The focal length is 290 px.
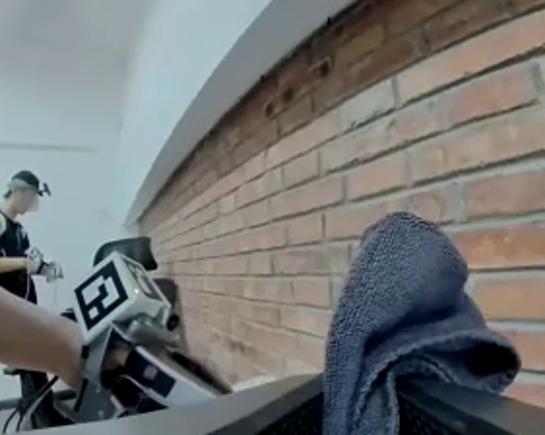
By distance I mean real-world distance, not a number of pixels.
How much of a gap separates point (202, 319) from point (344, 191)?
2.810ft

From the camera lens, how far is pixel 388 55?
387 millimetres

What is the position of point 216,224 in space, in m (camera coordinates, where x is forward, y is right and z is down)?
(0.959, -0.179, 0.021)

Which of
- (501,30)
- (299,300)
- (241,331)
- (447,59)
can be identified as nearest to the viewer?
(501,30)

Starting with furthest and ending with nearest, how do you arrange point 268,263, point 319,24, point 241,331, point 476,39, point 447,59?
point 241,331, point 268,263, point 319,24, point 447,59, point 476,39

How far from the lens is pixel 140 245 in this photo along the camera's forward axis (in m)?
1.477

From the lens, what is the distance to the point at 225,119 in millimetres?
895

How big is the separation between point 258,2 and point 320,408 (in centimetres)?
54.9

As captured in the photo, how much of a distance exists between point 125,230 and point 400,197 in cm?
259.4

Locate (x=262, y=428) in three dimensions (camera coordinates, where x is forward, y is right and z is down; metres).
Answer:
(0.066, -0.005, 0.053)

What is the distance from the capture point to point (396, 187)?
0.377 m

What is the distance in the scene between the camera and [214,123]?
85.4 cm

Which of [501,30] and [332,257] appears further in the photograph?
[332,257]

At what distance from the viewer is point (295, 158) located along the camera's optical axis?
1.924ft

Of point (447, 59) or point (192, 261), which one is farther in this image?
point (192, 261)

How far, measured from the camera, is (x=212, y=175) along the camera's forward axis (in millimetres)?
986

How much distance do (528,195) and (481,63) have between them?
0.172 meters

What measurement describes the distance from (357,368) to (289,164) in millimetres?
545

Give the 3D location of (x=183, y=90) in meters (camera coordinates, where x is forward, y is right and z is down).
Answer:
(0.778, -0.249, -0.336)

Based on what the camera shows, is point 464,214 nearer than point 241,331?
Yes

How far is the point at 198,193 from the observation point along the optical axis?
3.639 feet

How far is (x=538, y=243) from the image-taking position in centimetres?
21.6

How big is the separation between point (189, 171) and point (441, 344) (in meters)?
1.228
